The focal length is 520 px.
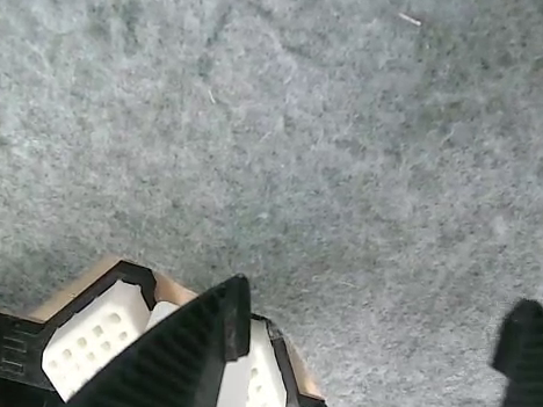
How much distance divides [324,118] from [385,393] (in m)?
0.144

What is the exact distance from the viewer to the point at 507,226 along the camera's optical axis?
0.191 meters

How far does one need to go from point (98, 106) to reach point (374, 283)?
0.405 ft

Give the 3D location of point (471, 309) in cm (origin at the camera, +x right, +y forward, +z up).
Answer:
(8.3, 21.3, -4.4)

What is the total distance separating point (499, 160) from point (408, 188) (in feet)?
0.103

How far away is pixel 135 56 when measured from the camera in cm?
17.2

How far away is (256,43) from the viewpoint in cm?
16.5

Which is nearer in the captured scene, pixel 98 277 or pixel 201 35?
pixel 201 35

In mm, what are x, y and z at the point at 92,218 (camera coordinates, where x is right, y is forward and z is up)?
(-70, 209, -6)

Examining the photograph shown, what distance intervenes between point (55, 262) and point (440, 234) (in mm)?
157

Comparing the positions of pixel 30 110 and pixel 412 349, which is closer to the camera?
pixel 30 110

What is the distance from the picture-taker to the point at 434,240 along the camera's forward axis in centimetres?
19.6

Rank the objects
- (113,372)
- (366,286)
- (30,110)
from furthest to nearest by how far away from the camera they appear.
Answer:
(366,286), (30,110), (113,372)

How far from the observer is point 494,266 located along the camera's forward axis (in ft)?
0.658

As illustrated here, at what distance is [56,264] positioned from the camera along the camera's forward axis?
224mm

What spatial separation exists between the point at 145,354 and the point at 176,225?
0.359 feet

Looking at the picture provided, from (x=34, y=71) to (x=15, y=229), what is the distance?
0.070 meters

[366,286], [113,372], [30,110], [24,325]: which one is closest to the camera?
[113,372]

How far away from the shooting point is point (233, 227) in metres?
0.202

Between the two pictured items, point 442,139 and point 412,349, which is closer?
point 442,139

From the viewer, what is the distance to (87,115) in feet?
0.607

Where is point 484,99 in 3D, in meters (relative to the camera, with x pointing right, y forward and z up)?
(0.068, 0.166, 0.033)

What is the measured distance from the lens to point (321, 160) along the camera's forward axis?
18.2cm
